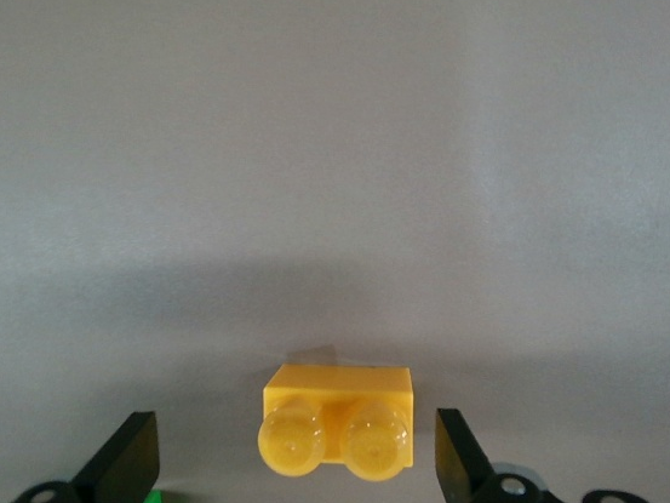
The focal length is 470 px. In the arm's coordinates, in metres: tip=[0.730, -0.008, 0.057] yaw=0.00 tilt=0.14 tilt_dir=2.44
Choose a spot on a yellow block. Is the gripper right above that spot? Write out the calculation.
Yellow block: pixel (347, 415)
Where the gripper would land: (311, 391)
Gap right in the image ≈ 0.015 m
Gap up in the image ≈ -0.007 m
Image right, in the arm's axes = (cos(yaw), sin(yaw)) = (cos(0.00), sin(0.00)) = (1.000, 0.000)
Image up, in the arm's axes = (-sin(yaw), cos(yaw)) = (0.000, 1.000)
Move = gap right × image right + gap up × image up = 0.015 × (1.000, 0.000) + (-0.007) × (0.000, 1.000) = (0.015, -0.007) m
New position = tip + move = (0.730, -0.008) + (0.015, -0.007) = (0.745, -0.015) m
Distance to move = √(0.015² + (-0.007)²) = 0.017 m
Lined up (within 0.02 m)? 0.017 < 0.02, so yes
